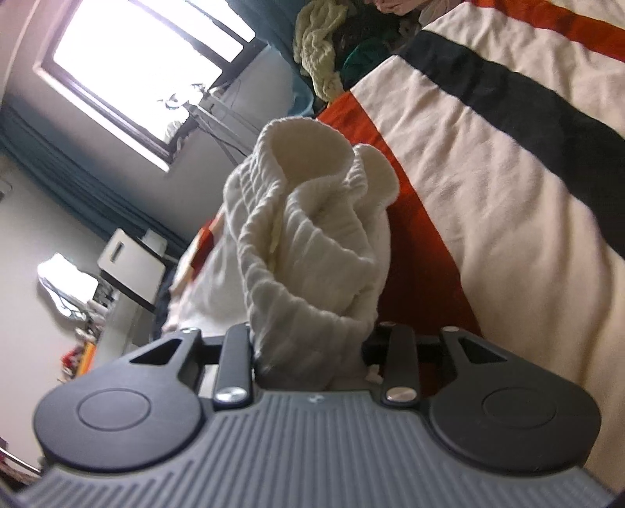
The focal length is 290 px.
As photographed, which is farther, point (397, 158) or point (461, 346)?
point (397, 158)

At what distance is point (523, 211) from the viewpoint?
178mm

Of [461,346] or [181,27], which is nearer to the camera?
[461,346]

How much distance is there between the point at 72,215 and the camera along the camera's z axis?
1595mm

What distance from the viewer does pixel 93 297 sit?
4.756 feet

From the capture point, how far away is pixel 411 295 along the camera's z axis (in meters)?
0.221

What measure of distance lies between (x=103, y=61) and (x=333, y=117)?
1.859 meters

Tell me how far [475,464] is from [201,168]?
1885 millimetres

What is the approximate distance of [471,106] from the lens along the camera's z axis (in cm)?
28.1

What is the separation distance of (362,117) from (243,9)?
4.003 ft

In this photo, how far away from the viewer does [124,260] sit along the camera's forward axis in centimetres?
123.9

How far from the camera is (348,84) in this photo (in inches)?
40.31

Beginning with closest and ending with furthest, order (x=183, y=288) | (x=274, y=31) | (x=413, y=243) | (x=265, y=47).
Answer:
(x=413, y=243) → (x=183, y=288) → (x=274, y=31) → (x=265, y=47)

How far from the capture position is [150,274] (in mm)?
1353

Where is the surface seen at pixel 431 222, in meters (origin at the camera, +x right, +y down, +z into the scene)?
(0.101, -0.019, 0.245)

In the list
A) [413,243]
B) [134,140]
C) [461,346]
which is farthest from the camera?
[134,140]

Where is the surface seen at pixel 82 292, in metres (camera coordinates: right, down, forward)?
(-1.523, 0.321, 1.401)

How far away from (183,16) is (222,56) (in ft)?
1.281

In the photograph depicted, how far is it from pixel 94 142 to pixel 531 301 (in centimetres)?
219.3

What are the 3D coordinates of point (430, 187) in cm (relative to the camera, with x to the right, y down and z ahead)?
(11.0, -5.5, 26.7)

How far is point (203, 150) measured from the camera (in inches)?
63.70

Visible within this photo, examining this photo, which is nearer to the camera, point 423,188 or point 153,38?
point 423,188

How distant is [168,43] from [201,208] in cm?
112.9
